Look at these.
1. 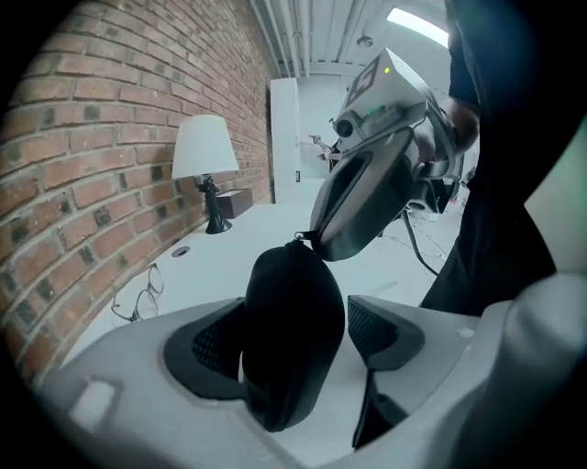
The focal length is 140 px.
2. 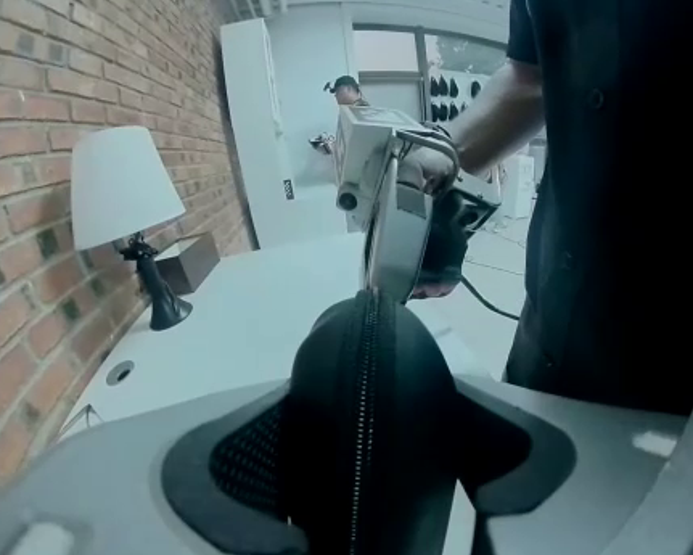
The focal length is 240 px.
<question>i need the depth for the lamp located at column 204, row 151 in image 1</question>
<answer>About 30.1 cm.</answer>
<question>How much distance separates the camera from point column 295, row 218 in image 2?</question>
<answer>Roughly 155.8 cm from the viewpoint.</answer>
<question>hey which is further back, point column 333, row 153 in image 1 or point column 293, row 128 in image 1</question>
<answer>I'd go with point column 333, row 153 in image 1.</answer>
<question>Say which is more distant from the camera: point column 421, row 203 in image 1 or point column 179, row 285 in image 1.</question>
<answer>Point column 179, row 285 in image 1, by depth.</answer>
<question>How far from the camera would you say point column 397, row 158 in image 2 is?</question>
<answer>Depth: 16.5 cm.</answer>
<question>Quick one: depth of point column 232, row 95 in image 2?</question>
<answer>It's about 114.0 cm away.</answer>
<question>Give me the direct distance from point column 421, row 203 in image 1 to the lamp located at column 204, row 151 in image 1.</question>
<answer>roughly 45.4 cm</answer>
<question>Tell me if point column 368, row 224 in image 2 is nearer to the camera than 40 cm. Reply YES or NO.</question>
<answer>YES</answer>
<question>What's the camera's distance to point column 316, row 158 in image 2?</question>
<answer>Estimated at 235.2 cm.</answer>
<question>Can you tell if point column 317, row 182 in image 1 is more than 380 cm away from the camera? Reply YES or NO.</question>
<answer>NO</answer>
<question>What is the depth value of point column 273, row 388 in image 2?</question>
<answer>The depth is 10.8 cm.</answer>
